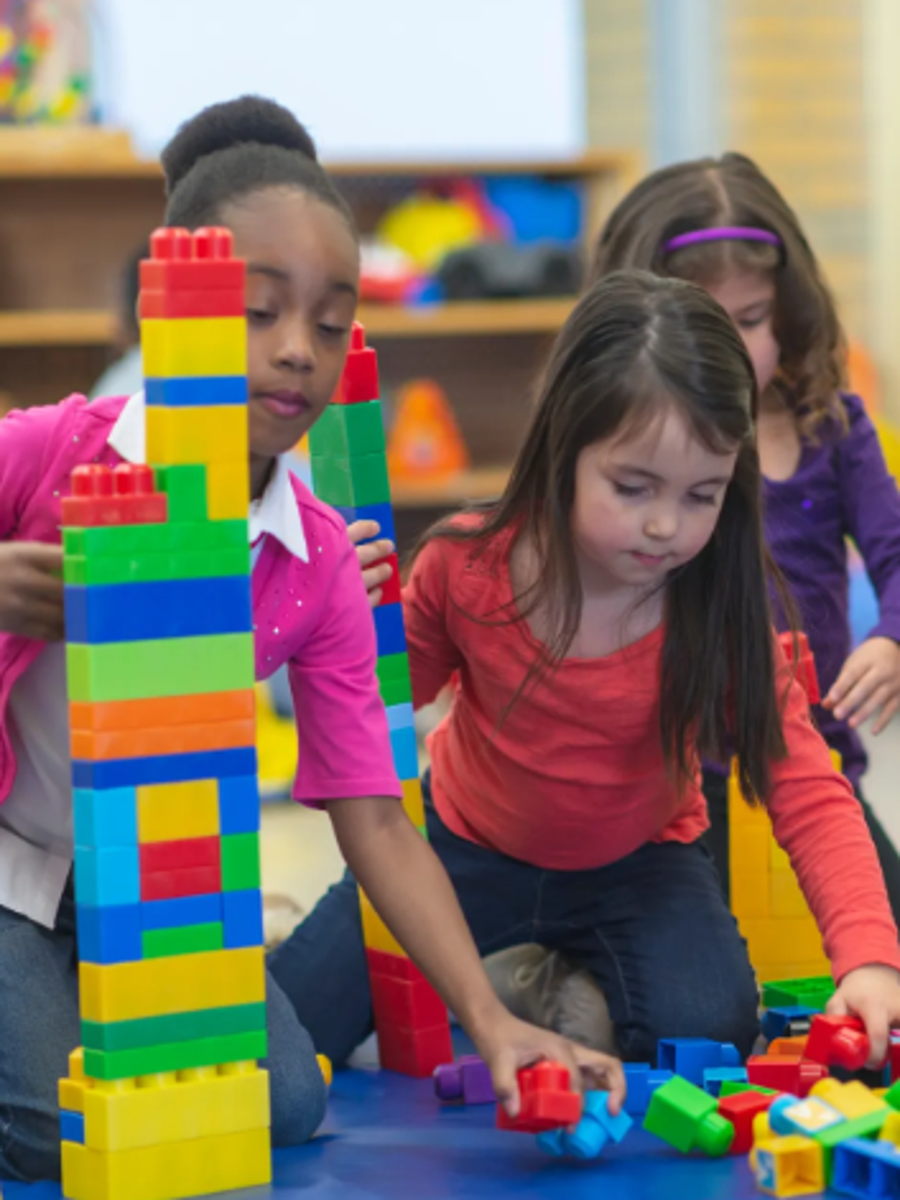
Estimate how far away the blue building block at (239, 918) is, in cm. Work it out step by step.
Endpoints: (242, 890), (242, 947)
Real span ≈ 3.5 cm
Span in pixels = 947 − 890 = 57 px
Focal length ≈ 3940 px
Distance = focal length × real span / span in pixels = 3940 × 3.5 / 57 = 241.9 cm
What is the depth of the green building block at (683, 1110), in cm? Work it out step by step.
Endpoints: (651, 1094), (730, 1144)
Real span ≈ 5.8 cm
Span in pixels = √((730 − 651)² + (1144 − 1094)²) = 93 px
Distance = focal length × real span / span in pixels = 3940 × 5.8 / 93 = 245.7 cm
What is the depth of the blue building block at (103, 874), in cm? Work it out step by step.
Endpoints: (74, 874), (139, 874)
Real span ≈ 3.8 cm
Span in pixels = 139 − 74 = 65 px
Distance = focal length × real span / span in pixels = 3940 × 3.8 / 65 = 230.3 cm
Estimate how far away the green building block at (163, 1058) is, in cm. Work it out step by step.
Endpoints: (83, 1065), (266, 1047)
Real span ≈ 10.9 cm
Span in pixels = √((266 − 83)² + (1065 − 1047)²) = 184 px
Distance = focal length × real span / span in pixels = 3940 × 10.9 / 184 = 233.4 cm
